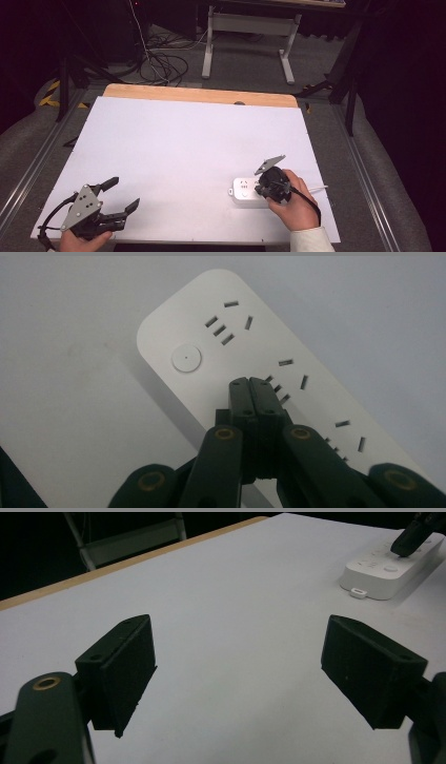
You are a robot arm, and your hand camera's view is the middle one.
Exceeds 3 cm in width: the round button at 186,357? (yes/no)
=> no
